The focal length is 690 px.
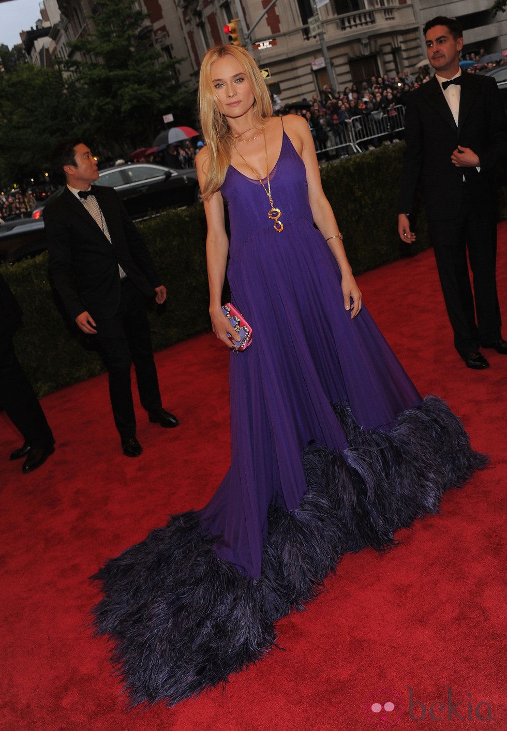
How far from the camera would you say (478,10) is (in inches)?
1575

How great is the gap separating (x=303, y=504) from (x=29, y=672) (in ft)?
4.58

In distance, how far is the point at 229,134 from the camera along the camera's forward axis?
3076mm

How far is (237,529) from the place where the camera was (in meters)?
3.05

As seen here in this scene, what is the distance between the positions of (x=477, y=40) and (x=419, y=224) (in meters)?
37.2

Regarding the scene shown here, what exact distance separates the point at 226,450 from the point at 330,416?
5.52 ft

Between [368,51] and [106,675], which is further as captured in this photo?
[368,51]

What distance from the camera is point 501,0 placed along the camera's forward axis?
1299 inches

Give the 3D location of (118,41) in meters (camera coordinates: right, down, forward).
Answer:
(-7.40, -17.80, 37.91)

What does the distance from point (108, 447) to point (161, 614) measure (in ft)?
8.86

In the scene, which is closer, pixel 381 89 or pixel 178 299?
pixel 178 299

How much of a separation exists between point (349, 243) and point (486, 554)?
6.45 meters

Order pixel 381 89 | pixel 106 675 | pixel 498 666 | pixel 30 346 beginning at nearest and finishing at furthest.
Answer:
1. pixel 498 666
2. pixel 106 675
3. pixel 30 346
4. pixel 381 89

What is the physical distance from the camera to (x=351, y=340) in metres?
3.14

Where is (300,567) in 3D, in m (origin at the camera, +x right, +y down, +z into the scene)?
(0.19, 0.84, 2.87)

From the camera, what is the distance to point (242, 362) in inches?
123

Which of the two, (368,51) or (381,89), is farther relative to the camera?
(368,51)

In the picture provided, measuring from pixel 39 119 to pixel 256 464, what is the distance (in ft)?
148

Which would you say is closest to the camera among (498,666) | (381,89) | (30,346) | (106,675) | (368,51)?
(498,666)

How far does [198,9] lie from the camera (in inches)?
1554

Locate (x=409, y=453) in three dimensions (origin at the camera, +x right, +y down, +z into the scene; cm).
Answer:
(72, 40, 317)

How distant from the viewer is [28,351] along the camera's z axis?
7211mm

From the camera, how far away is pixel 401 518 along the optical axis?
313 cm
